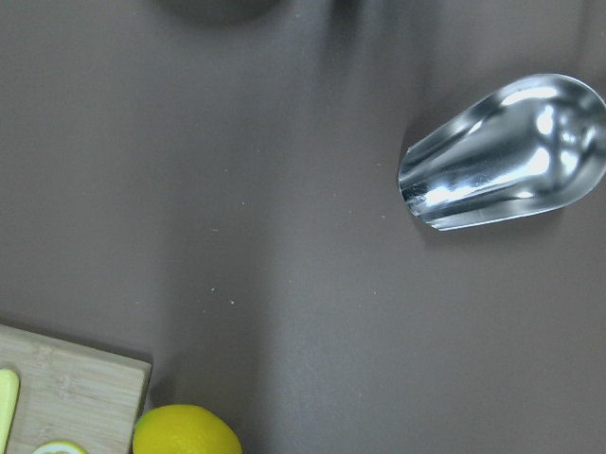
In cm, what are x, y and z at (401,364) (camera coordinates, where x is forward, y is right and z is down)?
(36.5, 8.1, 11.6)

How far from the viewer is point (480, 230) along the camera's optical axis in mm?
357

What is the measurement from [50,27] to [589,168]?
430 mm

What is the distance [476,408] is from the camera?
36.6 centimetres

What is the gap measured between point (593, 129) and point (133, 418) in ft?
1.361

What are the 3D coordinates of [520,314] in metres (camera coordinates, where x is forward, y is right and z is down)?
(0.361, 0.178, 0.073)

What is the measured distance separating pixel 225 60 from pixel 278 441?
320 mm

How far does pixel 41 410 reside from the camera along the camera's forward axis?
0.356 meters

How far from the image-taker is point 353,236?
1.179 feet

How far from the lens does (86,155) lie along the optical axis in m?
0.360

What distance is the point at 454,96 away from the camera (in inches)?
13.83

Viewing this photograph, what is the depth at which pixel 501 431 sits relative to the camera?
367 mm

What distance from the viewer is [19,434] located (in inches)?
14.08

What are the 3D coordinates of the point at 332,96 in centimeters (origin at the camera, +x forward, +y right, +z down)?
(35.3, 2.3, -10.4)

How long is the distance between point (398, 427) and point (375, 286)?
122mm

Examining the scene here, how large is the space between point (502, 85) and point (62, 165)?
0.363 m

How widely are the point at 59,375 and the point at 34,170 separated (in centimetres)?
17.0

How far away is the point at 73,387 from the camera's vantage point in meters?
0.355
